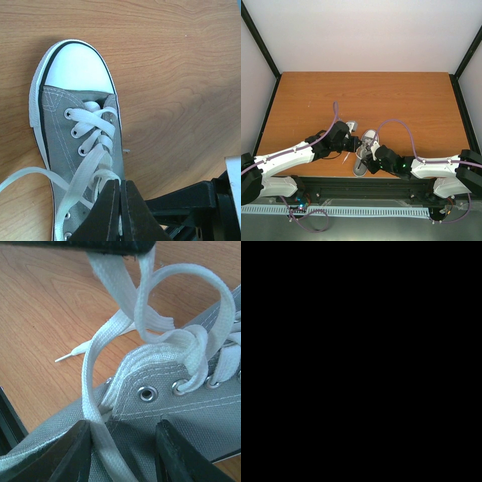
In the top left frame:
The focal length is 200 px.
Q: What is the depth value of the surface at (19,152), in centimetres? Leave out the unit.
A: 17.5
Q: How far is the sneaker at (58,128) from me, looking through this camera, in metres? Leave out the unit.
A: 0.158
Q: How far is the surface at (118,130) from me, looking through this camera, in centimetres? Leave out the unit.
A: 19.1
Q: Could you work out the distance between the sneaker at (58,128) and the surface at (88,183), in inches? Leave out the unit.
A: 2.0
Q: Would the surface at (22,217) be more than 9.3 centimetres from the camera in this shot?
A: yes
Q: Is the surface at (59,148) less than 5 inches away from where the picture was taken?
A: no
